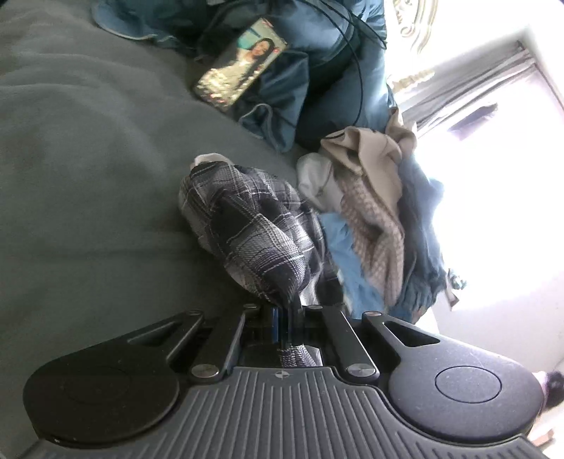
Relative to the camera, is the grey blanket @ x=88, y=170 nearer than the lit phone @ x=240, y=76? Answer yes or no.
Yes.
Relative to the camera, is pixel x=473, y=189 nearer than the plaid shirt @ x=254, y=233? Answer yes or no.
No.
Relative to the camera, is pixel x=482, y=257 nearer than pixel x=303, y=52? Answer yes or no.
No.
Relative to the camera, is pixel x=474, y=304 nearer than pixel x=261, y=412? Answer yes or no.
No.
Relative to the camera, is pixel x=482, y=300 nearer than pixel x=345, y=108? Answer yes or no.
No.
Q: distance between pixel x=482, y=300 and the lit phone @ x=240, y=76?
That's roughly 2392mm.
